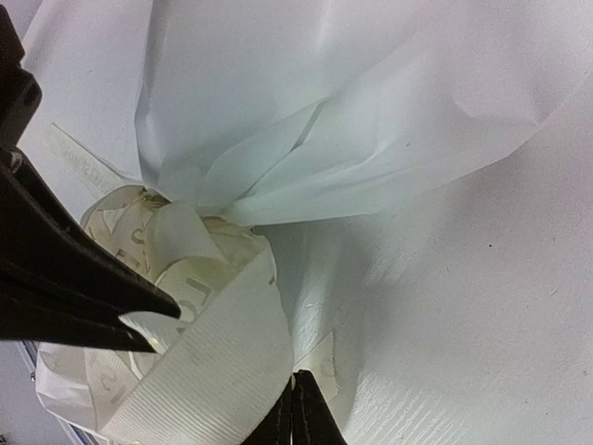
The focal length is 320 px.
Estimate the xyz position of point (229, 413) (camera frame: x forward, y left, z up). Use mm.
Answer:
(61, 13, -42)

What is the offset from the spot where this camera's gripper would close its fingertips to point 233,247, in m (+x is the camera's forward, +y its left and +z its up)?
(0.011, 0.021, 0.043)

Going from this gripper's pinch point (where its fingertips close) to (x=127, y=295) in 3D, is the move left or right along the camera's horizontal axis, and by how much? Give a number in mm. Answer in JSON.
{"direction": "left", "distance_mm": 38}

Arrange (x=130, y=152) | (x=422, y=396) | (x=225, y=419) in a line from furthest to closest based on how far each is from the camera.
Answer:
(x=130, y=152), (x=422, y=396), (x=225, y=419)

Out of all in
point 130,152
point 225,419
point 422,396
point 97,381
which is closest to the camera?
point 225,419

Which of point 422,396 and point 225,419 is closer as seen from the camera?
point 225,419

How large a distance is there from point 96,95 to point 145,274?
0.681 ft

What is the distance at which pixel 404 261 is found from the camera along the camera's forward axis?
0.123m

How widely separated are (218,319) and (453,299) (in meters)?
0.094

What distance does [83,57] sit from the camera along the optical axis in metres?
0.233

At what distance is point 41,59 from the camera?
28.9 centimetres

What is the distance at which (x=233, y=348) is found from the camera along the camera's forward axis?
2.72 inches

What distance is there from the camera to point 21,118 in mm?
71

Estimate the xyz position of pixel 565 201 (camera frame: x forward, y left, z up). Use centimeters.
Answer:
(9.6, -11.2, 0.9)

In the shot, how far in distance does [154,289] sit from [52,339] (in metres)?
0.027

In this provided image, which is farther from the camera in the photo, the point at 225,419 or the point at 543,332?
the point at 543,332

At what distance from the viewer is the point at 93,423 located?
11.8cm

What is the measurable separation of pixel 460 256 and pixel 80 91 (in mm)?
311

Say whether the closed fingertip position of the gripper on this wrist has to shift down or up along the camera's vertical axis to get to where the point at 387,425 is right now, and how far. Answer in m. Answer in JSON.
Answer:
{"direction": "down", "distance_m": 0.042}

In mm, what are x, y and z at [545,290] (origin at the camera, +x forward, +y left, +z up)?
(99, -103, -27)

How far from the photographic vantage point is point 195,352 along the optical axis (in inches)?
2.50

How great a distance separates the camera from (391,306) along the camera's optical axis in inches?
4.91

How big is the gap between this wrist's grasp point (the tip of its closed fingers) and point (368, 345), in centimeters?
4.6

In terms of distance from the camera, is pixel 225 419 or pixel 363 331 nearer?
pixel 225 419

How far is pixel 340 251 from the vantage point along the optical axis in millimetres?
134

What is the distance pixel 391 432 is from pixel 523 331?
0.242 ft
